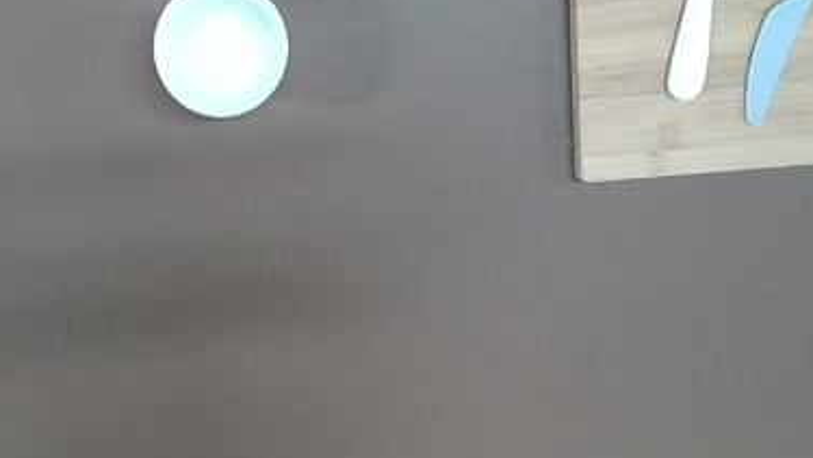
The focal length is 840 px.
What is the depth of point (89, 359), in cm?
60.3
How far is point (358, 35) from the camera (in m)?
0.544
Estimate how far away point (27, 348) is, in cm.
60.4
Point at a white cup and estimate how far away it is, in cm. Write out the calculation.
Location: (220, 33)
Edges: (155, 47), (287, 47)
Apparent size = 287 − 155 = 132 px
Actual size ≈ 7.5 cm
Depth = focal length × actual size ÷ apparent size = 840 × 7.5 ÷ 132 = 47.7 cm
